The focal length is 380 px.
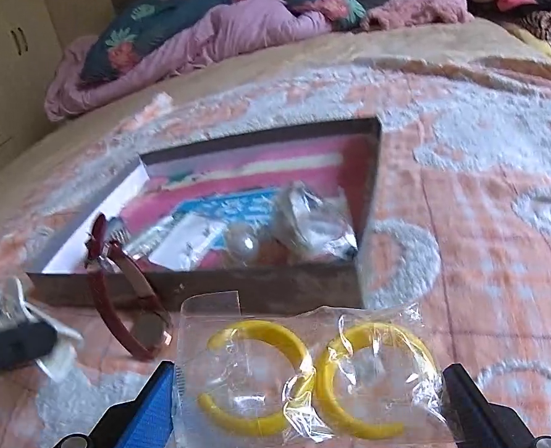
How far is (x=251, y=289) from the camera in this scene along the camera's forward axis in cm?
22.0

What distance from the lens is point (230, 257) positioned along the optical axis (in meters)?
0.236

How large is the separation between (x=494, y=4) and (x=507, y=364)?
1679mm

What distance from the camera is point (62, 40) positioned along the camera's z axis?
2.398 m

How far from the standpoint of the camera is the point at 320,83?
0.675 meters

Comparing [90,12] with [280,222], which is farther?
[90,12]

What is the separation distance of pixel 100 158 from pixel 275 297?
591 mm

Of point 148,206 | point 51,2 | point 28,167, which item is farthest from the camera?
point 51,2

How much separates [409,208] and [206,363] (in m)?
0.214

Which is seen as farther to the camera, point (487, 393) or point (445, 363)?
point (445, 363)

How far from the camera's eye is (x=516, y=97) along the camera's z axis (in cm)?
44.4

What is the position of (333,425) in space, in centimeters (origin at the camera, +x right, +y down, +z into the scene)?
(1.6, 5.6, 9.4)

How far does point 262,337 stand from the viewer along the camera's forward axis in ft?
0.369

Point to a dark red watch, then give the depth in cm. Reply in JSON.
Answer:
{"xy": [129, 296], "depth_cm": 26.0}

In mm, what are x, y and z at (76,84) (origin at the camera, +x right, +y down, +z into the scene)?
(-908, -649, 1476)

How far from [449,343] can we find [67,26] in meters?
3.184

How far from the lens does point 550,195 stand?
242mm

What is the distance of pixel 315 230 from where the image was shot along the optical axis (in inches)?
8.02
